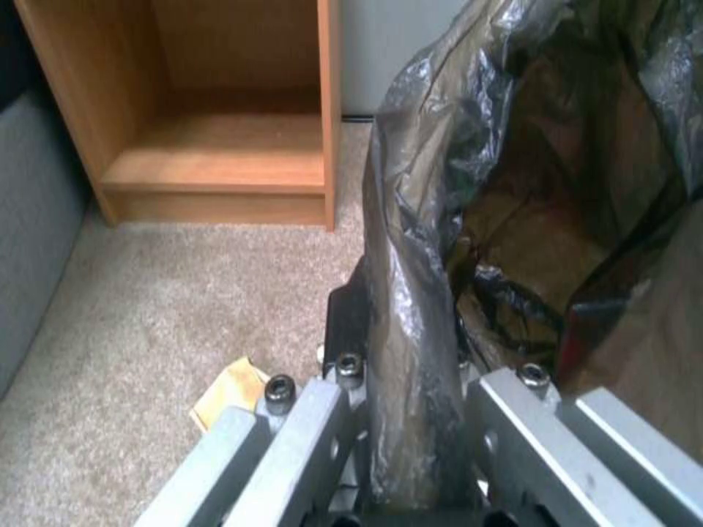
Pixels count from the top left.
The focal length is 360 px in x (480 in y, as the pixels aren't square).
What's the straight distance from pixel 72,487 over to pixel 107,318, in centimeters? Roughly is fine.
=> 18 cm.
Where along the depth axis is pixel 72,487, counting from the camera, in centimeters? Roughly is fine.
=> 37 cm.
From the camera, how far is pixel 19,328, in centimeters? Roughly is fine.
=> 46 cm.
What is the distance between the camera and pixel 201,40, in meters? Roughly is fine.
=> 0.76 m.
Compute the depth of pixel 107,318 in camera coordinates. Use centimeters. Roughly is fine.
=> 51 cm.
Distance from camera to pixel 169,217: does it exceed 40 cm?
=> Yes.
